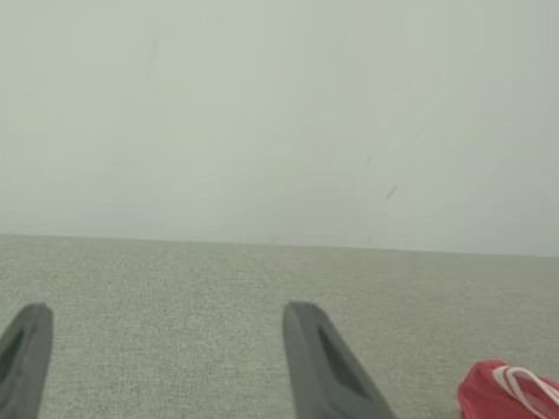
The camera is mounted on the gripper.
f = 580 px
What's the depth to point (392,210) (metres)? Maybe 0.680 m.
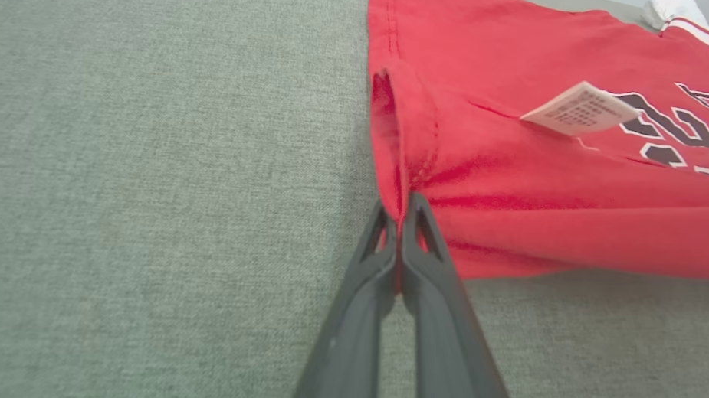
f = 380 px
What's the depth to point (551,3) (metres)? Maybe 0.306 m.
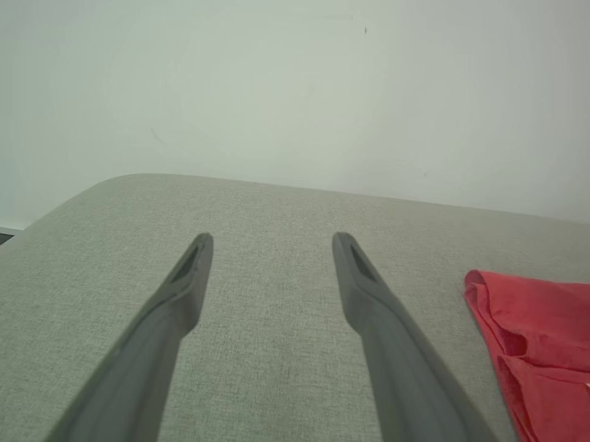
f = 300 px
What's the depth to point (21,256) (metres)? Maybe 0.274 m.
